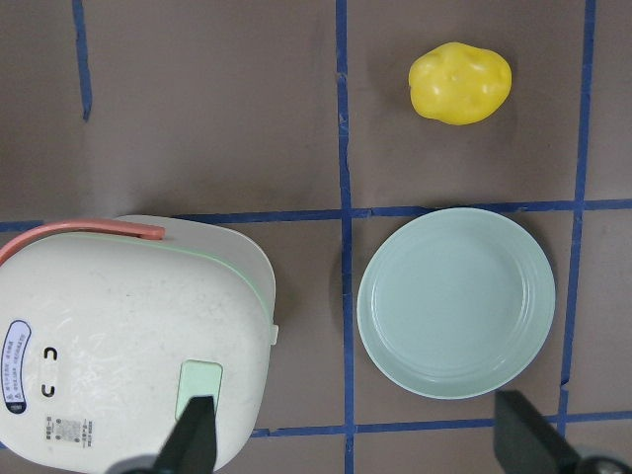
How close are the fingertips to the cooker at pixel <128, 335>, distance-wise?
Approximately 18.0cm.
